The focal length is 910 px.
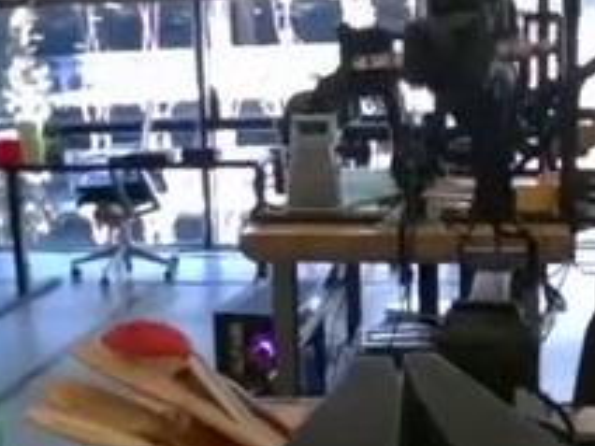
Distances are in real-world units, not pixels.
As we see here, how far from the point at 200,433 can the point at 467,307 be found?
0.899ft

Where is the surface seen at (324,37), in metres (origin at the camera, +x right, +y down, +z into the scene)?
(0.136, -0.938, 4.636)

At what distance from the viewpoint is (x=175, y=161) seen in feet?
15.357

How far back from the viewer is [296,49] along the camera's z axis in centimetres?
467.7

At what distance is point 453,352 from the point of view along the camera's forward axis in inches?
31.05

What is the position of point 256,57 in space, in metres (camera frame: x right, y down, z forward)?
(-0.208, -0.852, 4.718)

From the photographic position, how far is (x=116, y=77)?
484.6cm

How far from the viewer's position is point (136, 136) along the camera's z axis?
15.851ft

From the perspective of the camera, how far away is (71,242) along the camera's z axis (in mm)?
4881

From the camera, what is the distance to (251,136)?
187.01 inches

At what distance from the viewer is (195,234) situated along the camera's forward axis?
15.806 feet

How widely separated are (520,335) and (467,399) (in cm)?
72.4

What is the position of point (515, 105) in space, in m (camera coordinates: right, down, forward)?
(0.195, -0.106, 0.814)

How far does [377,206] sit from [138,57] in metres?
2.906

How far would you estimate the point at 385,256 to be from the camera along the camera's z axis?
2.060 meters

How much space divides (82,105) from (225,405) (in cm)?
431.9
